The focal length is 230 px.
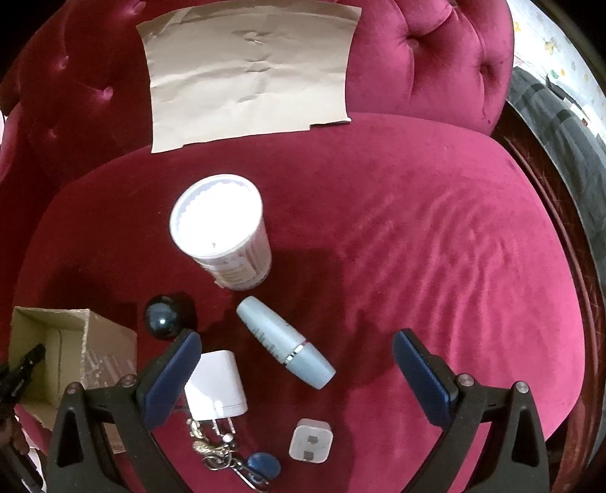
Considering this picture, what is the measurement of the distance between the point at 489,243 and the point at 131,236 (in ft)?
1.41

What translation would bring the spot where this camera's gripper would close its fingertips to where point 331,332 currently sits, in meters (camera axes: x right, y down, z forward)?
(0.025, 0.019, 0.051)

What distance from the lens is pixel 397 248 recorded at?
0.685 ft

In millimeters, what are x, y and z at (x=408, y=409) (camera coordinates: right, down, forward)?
(90, 121, 150)

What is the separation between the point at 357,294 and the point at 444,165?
0.773 ft

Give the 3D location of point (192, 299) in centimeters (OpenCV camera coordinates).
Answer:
(-9.6, 3.3, 19.2)

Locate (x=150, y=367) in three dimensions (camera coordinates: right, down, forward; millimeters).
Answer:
(-59, 41, 71)

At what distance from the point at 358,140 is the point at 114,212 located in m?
0.35

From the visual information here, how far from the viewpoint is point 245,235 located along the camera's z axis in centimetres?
12.9

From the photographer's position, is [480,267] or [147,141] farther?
[147,141]

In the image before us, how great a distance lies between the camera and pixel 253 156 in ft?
0.87

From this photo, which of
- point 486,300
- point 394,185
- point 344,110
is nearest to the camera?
point 486,300

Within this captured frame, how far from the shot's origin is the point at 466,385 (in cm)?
6.0

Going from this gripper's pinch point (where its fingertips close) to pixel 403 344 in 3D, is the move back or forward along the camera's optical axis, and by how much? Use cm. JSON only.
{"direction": "back", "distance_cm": 3.3}

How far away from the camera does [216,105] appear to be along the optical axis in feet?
0.90

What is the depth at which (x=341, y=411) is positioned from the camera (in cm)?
15.3

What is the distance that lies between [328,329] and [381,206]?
136mm

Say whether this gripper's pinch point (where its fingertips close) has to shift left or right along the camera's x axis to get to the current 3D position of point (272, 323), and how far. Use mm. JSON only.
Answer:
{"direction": "left", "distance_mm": 21}

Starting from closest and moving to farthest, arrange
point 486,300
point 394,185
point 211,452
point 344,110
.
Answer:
1. point 211,452
2. point 486,300
3. point 394,185
4. point 344,110

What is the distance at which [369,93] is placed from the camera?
0.970 ft

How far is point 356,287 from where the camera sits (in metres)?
0.20

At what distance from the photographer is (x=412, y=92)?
0.951ft

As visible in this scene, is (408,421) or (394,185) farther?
(394,185)

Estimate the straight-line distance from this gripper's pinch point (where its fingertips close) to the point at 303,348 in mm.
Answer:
36

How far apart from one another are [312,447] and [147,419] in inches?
4.48

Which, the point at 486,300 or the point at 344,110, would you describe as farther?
the point at 344,110

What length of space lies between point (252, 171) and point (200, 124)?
0.14 meters
